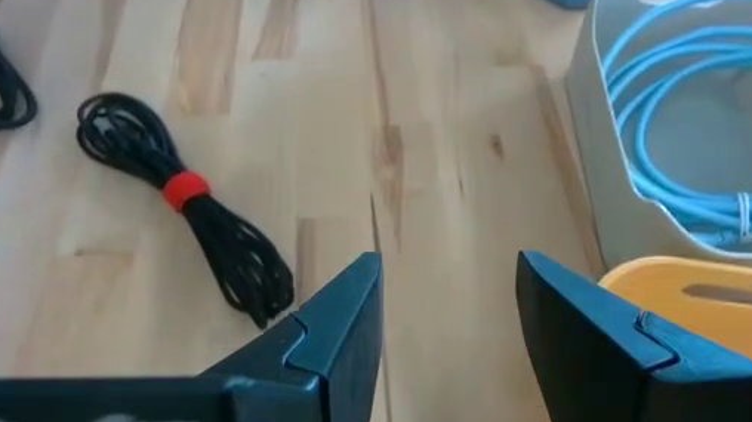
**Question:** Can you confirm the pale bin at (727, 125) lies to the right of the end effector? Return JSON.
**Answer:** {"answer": true}

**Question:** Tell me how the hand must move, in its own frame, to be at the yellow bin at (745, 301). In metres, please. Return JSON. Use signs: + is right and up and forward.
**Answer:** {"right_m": 0.138, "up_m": -0.063, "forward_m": 0.087}

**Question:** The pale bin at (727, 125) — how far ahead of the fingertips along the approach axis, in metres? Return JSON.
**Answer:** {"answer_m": 0.226}

